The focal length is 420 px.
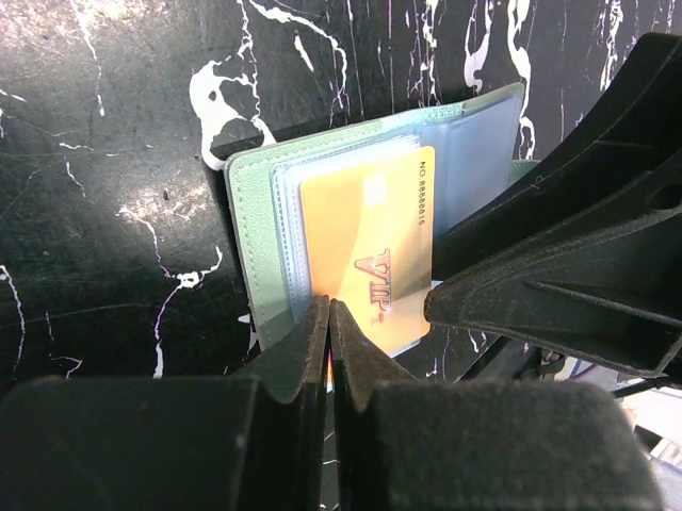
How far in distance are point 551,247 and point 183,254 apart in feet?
0.37

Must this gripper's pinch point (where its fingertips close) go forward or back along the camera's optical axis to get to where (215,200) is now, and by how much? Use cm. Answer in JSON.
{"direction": "back", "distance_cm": 2.7}

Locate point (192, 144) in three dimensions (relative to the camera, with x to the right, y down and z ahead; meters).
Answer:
(-0.038, -0.031, 0.113)

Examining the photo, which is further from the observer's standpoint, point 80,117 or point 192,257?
point 192,257

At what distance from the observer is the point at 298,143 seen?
128 millimetres

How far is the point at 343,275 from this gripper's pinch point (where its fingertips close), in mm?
14

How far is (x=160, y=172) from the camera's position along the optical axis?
0.360 feet

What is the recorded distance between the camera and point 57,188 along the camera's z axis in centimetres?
9.5

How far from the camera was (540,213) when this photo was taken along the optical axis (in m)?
0.16

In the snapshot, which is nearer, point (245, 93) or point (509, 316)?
point (245, 93)

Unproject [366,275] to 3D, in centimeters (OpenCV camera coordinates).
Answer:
(1.2, 0.6, 15.5)

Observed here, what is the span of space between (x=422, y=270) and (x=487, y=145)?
0.06 metres

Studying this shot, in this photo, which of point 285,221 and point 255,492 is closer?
point 255,492

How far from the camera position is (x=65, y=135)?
3.69 inches

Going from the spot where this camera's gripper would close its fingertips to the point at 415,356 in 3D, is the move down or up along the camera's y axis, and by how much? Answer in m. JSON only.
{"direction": "down", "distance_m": 0.033}

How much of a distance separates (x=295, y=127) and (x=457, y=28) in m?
0.10

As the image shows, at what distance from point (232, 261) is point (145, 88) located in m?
0.05

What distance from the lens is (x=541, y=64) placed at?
9.18 inches

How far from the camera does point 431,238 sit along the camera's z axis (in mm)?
167

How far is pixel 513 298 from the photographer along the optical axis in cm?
14.5

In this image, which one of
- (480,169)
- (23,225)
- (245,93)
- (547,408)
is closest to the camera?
(547,408)

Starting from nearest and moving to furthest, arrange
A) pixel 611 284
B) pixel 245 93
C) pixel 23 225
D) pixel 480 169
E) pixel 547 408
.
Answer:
1. pixel 547 408
2. pixel 23 225
3. pixel 245 93
4. pixel 611 284
5. pixel 480 169

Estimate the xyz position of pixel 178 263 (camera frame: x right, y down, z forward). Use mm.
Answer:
(-44, 1, 119)

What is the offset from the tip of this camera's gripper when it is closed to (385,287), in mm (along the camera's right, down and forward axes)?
(22, -7, 14)

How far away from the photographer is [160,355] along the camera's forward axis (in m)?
0.12

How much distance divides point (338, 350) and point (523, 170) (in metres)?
0.15

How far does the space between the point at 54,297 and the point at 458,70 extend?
0.18 metres
